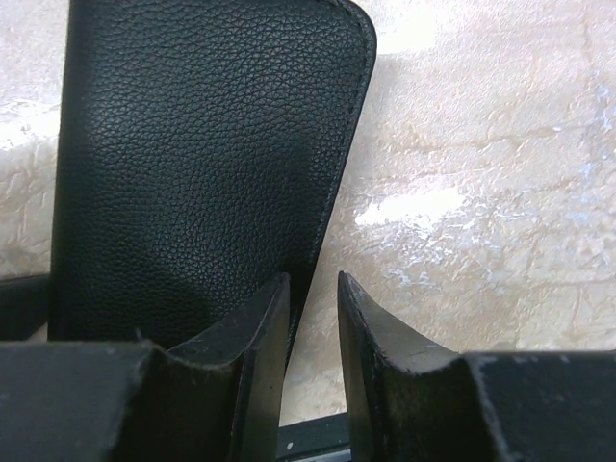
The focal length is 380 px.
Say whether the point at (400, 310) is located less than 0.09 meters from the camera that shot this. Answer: No.
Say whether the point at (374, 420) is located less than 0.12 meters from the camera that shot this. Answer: Yes.
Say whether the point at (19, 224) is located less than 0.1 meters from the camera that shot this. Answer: No.
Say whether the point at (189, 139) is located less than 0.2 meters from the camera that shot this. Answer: Yes.
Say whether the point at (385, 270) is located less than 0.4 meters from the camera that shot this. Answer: Yes.
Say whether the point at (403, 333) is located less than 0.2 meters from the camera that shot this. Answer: Yes.
